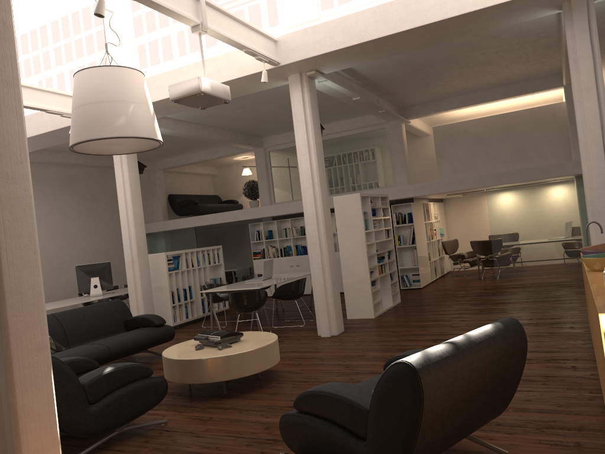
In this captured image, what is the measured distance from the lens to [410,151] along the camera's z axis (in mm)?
19451

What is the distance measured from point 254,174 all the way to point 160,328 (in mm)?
13632

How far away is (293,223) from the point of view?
17.0 meters

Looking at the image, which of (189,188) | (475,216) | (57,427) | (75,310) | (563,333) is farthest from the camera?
(189,188)

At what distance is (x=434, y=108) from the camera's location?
49.5 feet

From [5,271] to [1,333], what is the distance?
499mm

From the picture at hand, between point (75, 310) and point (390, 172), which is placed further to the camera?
point (390, 172)

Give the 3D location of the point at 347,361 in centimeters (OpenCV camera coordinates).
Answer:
(67, 202, 787)

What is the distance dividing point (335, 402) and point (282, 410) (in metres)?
2.41

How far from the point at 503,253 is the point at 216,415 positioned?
1024 cm

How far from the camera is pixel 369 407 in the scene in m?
3.51

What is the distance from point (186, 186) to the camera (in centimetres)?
2187

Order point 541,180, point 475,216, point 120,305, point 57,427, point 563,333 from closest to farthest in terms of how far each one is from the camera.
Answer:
point 57,427 → point 563,333 → point 120,305 → point 541,180 → point 475,216

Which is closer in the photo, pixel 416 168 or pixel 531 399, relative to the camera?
pixel 531 399

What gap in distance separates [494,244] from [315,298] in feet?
21.1

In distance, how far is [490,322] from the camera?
9.45 metres

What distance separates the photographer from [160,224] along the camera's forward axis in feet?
61.4

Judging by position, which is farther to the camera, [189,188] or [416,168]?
[189,188]

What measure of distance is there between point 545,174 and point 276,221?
8.08 m

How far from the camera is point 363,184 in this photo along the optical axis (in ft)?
53.7

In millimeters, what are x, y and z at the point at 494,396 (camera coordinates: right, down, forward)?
(1435, 1267, 3908)

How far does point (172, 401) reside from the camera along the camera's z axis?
22.5 feet

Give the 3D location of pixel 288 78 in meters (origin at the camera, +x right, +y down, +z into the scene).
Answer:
(-0.28, -2.88, 10.18)
